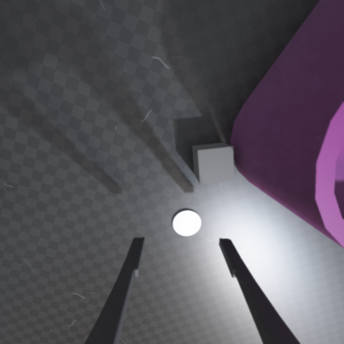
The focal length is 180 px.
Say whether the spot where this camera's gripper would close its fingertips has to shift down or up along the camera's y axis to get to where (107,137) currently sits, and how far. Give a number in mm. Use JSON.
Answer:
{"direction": "up", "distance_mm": 77}

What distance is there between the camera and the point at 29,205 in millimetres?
153

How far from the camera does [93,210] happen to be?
15.7 cm

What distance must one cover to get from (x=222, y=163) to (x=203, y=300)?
157mm

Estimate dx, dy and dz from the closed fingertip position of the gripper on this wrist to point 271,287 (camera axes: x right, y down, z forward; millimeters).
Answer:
(97, 71, 58)

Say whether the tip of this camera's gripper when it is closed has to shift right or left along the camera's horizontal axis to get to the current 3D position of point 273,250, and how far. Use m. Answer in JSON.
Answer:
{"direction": "right", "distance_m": 0.093}

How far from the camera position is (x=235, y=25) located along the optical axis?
12.4cm

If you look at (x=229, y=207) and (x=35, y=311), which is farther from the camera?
(x=35, y=311)

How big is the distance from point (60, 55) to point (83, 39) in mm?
20

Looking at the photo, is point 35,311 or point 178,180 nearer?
point 178,180

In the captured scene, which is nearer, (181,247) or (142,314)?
(181,247)

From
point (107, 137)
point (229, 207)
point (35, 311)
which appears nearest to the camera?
point (107, 137)

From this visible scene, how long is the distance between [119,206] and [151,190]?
3.2 centimetres

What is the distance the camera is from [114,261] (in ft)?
0.56

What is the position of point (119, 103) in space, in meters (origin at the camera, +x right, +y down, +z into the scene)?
(-0.040, -0.051, 0.134)

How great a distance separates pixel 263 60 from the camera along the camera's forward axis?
0.13 meters

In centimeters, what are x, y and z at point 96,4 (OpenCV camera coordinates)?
(-5.0, -11.1, 11.8)

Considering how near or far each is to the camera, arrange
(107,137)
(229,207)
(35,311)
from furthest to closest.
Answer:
(35,311), (229,207), (107,137)

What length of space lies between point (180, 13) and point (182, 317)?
0.28 meters

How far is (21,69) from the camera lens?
0.13 metres

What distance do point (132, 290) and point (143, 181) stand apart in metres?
0.12

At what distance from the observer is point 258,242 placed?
17.2 centimetres

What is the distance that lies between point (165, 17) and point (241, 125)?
90mm

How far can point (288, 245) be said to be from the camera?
17.4 centimetres

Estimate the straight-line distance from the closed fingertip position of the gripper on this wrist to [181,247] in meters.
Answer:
0.05

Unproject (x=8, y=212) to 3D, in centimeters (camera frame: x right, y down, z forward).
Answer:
(-14.1, 3.5, 15.4)

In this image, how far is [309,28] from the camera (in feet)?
0.36
